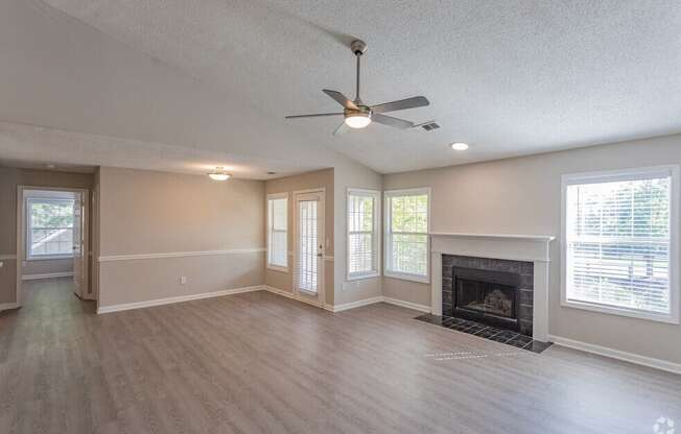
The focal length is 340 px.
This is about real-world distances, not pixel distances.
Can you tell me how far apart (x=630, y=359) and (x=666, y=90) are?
2.82 metres

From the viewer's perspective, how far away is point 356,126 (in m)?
2.82

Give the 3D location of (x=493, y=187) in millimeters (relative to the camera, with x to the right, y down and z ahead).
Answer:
(2256, -439, 5086)

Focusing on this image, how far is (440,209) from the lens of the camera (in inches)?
226

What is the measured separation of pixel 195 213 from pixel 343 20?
5077 mm

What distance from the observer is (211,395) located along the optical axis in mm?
3033

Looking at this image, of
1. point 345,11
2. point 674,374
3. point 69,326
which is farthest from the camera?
point 69,326

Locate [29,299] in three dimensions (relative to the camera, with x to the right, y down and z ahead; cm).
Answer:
(-590, 158, 655)

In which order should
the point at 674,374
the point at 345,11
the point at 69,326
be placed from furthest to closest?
the point at 69,326
the point at 674,374
the point at 345,11

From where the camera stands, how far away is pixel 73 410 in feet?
9.15

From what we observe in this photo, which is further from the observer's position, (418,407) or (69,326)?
(69,326)

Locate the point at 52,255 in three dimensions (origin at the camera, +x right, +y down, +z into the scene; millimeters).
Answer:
(-7781, 1031, 9328)

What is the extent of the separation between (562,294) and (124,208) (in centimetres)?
674

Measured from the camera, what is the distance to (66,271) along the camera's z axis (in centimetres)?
944

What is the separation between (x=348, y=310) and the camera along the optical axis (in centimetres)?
587

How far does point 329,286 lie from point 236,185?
3.04 m

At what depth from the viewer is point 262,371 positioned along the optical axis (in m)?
3.50

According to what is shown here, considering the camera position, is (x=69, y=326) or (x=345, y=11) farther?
(x=69, y=326)

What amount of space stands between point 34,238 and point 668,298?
13.0 m

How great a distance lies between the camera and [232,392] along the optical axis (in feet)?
10.1

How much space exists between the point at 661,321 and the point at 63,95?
21.8 feet

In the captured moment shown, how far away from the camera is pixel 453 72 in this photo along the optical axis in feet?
10.4
